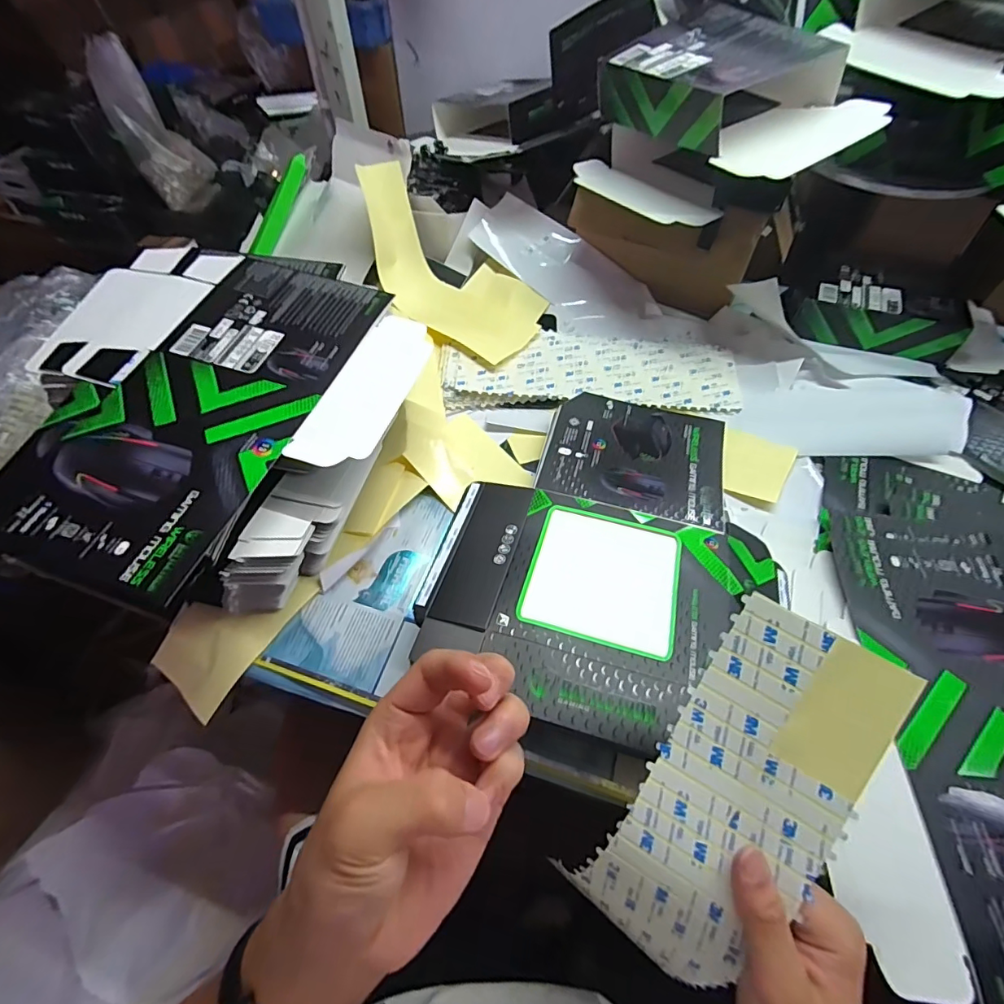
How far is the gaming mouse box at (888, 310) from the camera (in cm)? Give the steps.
Opposite edges: (781, 293), (971, 331)
Real size: about 25.9 cm
Apparent size = sqrt((971 - 781)^2 + (331 - 293)^2) = 194 px
Focal length: about 490 px
Distance from the camera = focal length * real size / apparent size = 490 * 25.9 / 194 = 65.4 cm
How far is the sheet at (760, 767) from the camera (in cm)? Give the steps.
Opposite edges: (853, 642), (636, 946)
Real size: about 20.9 cm
Apparent size = sqrt((853 - 636)^2 + (946 - 642)^2) = 374 px
Distance from the camera = focal length * real size / apparent size = 490 * 20.9 / 374 = 27.4 cm
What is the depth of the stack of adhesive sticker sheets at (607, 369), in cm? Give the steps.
Opposite edges: (441, 370), (737, 374)
Real size: about 37.4 cm
Apparent size = sqrt((737 - 441)^2 + (374 - 370)^2) = 296 px
Distance from the camera = focal length * real size / apparent size = 490 * 37.4 / 296 = 61.9 cm
